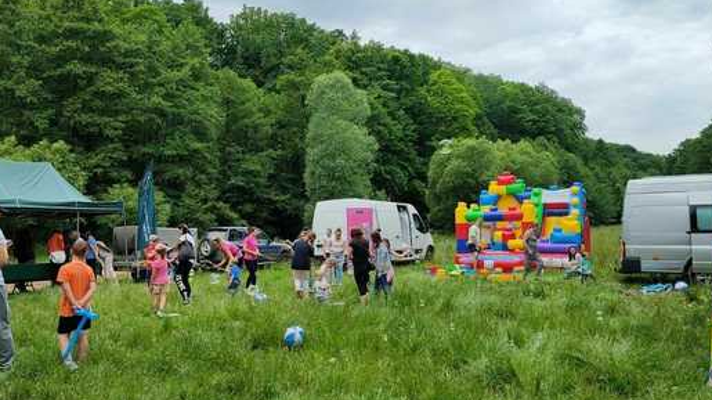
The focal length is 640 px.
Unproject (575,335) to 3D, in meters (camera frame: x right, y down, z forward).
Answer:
(2.75, 1.69, 8.06)

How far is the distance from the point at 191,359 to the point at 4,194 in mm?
10049

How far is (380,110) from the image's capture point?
5347 centimetres

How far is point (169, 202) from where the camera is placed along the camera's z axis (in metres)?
33.5

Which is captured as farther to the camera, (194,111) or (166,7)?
(166,7)

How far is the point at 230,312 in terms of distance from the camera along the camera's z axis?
31.4ft

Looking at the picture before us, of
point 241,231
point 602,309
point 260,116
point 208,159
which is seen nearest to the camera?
point 602,309

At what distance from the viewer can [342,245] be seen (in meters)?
16.8

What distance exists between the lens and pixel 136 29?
3772 centimetres

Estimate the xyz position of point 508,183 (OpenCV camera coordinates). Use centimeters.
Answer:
(490, -54, 2076)

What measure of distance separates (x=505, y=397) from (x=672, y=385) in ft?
5.86

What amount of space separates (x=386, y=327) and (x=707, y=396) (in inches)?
151

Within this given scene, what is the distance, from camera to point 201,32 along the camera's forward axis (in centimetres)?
5065

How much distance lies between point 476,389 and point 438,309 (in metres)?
4.01

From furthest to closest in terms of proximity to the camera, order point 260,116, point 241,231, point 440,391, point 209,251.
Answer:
1. point 260,116
2. point 241,231
3. point 209,251
4. point 440,391

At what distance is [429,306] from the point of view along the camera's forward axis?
1036cm

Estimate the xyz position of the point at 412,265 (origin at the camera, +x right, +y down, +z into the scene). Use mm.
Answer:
(2073, 2379, 23498)

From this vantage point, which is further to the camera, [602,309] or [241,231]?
[241,231]

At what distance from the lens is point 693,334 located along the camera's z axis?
836 centimetres

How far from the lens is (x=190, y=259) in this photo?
11.9m

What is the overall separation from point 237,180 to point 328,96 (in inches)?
343

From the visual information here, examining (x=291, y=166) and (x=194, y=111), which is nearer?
(x=194, y=111)

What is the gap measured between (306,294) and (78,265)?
6.11m
